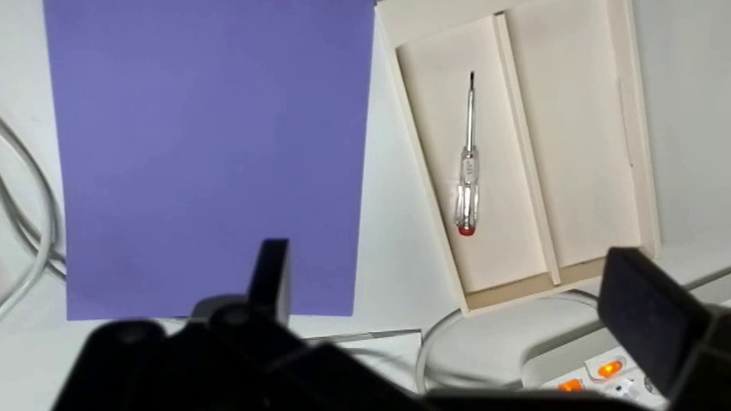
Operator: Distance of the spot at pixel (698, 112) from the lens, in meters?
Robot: 0.506
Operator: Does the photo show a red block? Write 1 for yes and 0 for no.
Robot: 0
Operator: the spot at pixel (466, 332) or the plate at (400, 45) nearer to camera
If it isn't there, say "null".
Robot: null
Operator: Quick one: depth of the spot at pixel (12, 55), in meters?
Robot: 0.453
